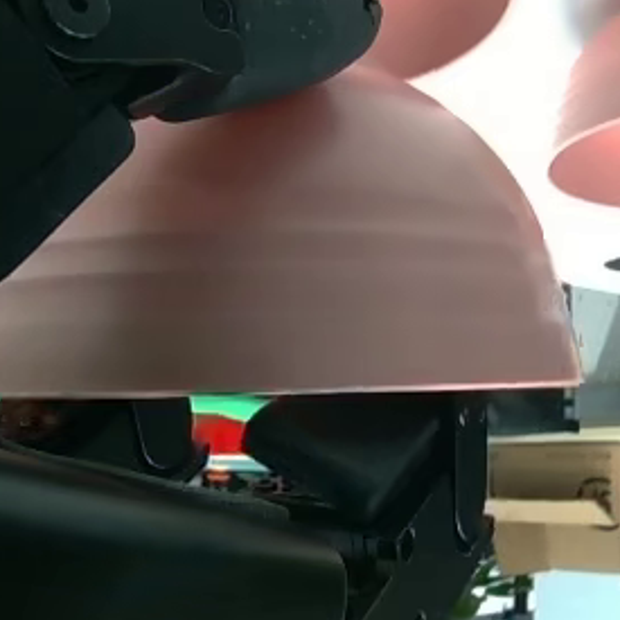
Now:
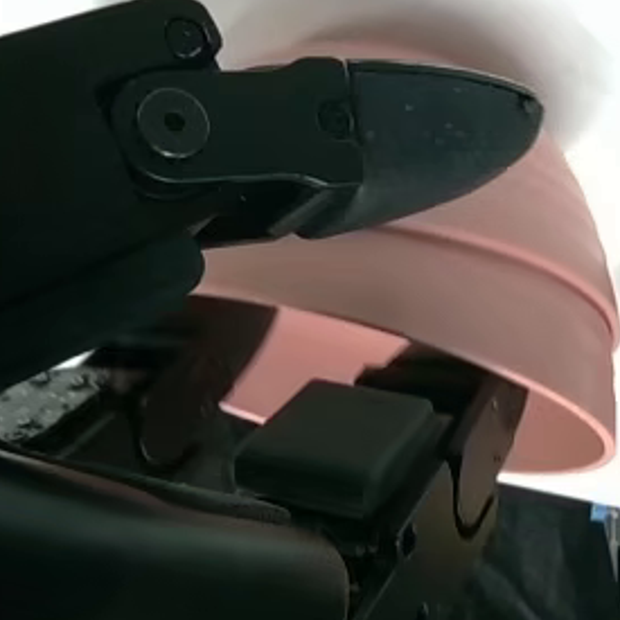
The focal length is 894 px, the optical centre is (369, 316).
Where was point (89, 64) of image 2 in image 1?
on the gripper
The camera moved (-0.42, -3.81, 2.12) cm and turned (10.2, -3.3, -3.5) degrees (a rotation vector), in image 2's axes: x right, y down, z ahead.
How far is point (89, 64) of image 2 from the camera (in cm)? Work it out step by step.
Match in image 1: it moves with the camera, so can't triangulate
Depth ≈ 9.5 cm
